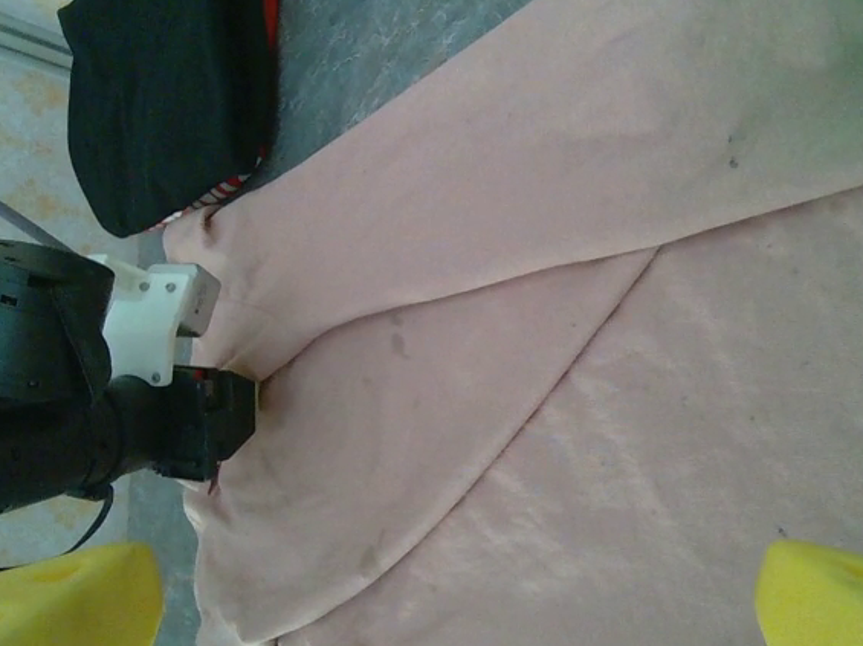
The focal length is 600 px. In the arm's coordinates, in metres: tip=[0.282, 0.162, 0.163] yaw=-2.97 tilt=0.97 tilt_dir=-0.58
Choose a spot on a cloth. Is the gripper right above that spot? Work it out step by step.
Cloth: at (460, 246)
Going straight down, the gripper lands at: (785, 496)
Offset right in the picture ≈ -0.144 m
Offset up in the picture ≈ 0.115 m
Picture right, in the arm's axes = (cos(yaw), sin(yaw)) = (cos(-2.97), sin(-2.97)) = (-0.985, -0.171)
Picture up, in the arm's axes = (-sin(yaw), cos(yaw)) = (0.171, -0.985)
Move = offset right × picture right + offset up × picture up = -0.144 × (-0.985, -0.171) + 0.115 × (0.171, -0.985) = (0.162, -0.089) m
Target = tip + move = (0.282, 0.162) + (0.162, -0.089) = (0.444, 0.073) m
Length of the move = √(0.162² + (-0.089)²) = 0.185 m
Lined up (within 0.02 m)? 0.185 ≥ 0.02, so no
